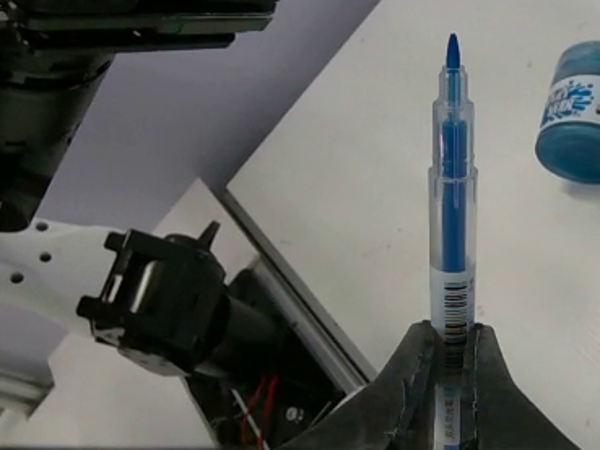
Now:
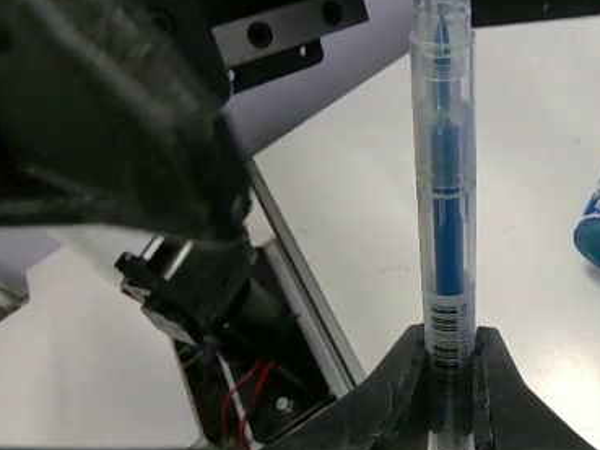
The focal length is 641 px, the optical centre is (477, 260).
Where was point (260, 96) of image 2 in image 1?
[220, 118]
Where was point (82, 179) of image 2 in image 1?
moved
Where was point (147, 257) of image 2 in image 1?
[110, 299]
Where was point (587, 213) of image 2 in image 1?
[543, 124]
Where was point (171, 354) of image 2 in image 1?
[186, 397]
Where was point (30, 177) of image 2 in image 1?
moved
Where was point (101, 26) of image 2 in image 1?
moved
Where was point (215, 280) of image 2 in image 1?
[183, 303]
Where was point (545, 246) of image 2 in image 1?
[518, 178]
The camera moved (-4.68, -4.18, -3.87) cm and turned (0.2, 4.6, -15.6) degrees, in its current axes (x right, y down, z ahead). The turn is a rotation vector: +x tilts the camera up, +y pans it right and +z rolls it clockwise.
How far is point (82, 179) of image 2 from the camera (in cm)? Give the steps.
Same point in image 1: it moved, so can't triangulate
Depth ≈ 7.8 cm
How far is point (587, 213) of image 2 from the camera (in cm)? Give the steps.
Same point in image 1: (543, 124)
Lens distortion: small
Without the rotation = (543, 124) rotated by (-0.2, -4.6, 15.6) degrees = (525, 143)
Parallax in y = 143 - 213 = -70 px
Pixels from centre = 143 - 260 = -117 px
Depth = (focal length * move down - pixels from centre * move ahead) / parallax = (641 * (-4.18) - (-117) * (-3.87)) / (-70) = (-2679.38 - 452.79) / (-70) = -3132.17 / (-70) = 44.7 cm
